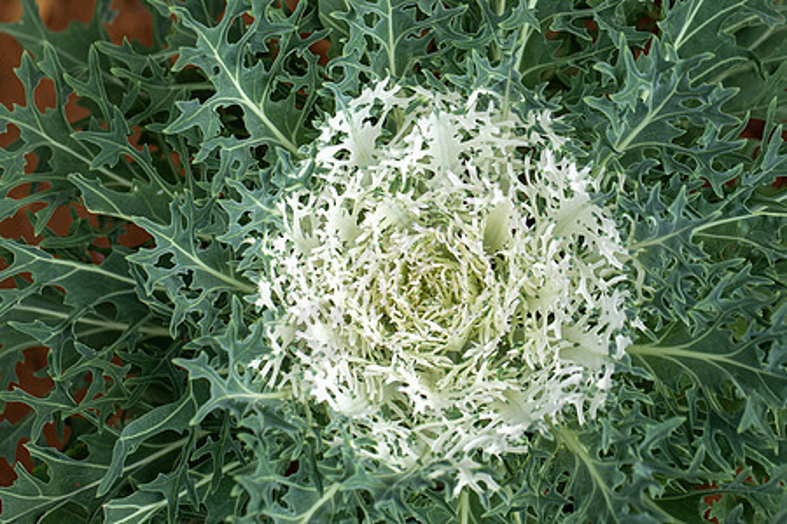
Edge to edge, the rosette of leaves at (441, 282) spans 15.7cm.
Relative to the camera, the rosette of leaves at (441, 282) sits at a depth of 54.1cm.
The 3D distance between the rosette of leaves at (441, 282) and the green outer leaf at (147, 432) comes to 14.4cm.
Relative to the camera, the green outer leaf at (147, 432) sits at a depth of 53.2cm.
